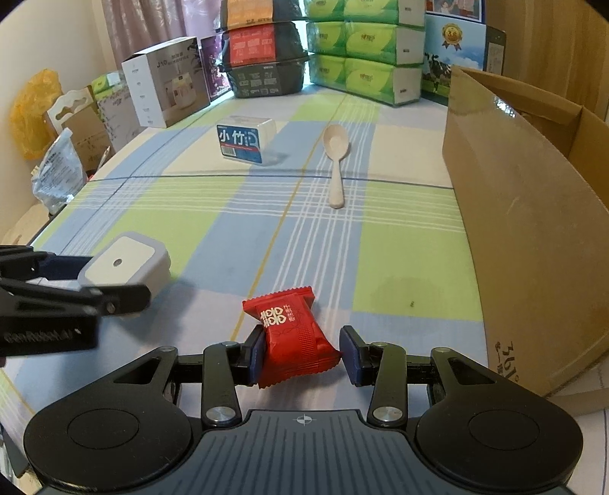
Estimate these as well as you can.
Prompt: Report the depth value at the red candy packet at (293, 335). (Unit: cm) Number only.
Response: 12.9

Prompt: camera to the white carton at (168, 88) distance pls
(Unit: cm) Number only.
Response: 45.8

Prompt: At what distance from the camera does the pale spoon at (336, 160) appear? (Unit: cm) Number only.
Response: 33.1

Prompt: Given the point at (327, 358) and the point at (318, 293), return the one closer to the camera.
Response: point at (327, 358)

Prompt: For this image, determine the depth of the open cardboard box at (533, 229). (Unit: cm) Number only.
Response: 11.2

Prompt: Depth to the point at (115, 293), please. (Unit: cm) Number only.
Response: 13.4

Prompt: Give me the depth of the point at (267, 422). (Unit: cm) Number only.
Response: 5.5

